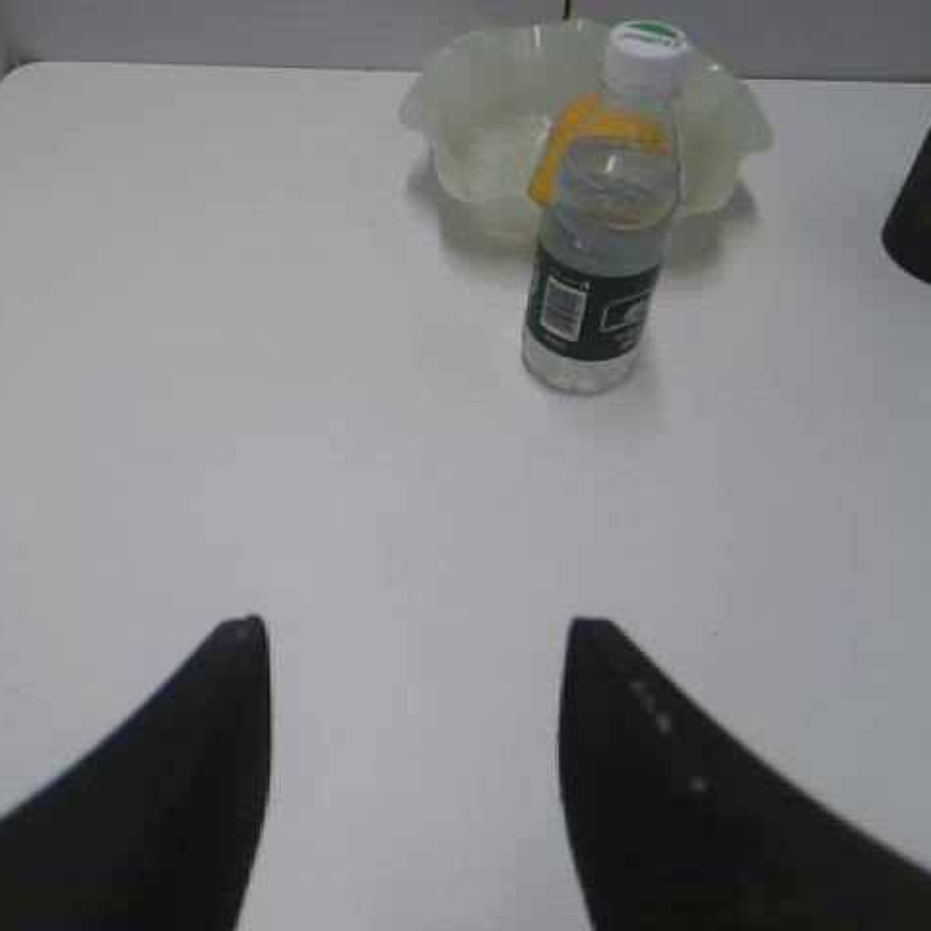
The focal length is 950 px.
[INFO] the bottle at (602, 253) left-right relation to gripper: right
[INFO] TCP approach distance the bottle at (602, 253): 31.6 cm
